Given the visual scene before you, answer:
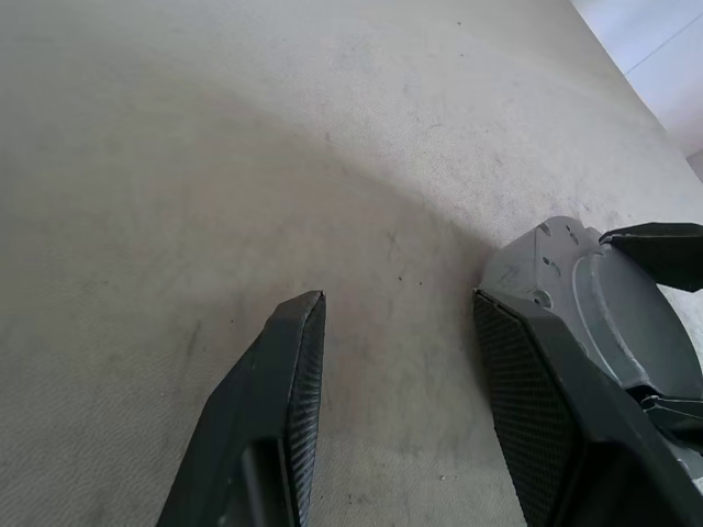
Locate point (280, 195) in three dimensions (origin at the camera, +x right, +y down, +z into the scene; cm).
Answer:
(-2.1, -2.1, 13.1)

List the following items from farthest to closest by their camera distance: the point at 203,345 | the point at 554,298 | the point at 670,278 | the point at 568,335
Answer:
the point at 670,278
the point at 554,298
the point at 203,345
the point at 568,335

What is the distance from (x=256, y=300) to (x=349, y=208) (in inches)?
1.96

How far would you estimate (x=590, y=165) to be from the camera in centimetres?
28.0

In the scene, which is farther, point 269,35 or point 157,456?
point 269,35

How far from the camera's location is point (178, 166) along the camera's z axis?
0.383 feet

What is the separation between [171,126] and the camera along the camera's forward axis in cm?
12.2

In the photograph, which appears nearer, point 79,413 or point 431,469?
point 79,413

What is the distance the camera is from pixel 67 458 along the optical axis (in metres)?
0.074

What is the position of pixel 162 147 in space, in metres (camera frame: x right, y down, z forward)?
(-0.051, -0.032, 0.117)

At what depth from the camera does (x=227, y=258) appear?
11.1 centimetres

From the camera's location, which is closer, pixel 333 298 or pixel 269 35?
pixel 333 298

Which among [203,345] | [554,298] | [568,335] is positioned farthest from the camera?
[554,298]

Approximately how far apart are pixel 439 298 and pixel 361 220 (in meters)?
0.036

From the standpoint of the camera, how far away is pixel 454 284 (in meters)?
0.148

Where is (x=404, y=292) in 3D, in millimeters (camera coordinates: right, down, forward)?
(17, 8, 134)

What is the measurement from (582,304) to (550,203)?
0.371ft

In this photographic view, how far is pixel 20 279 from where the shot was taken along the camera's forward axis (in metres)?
0.084

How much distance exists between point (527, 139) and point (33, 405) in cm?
24.9

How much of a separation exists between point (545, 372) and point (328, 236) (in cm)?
8.0

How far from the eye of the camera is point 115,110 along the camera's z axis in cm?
11.5

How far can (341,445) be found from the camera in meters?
0.099

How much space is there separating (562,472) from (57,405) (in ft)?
0.279
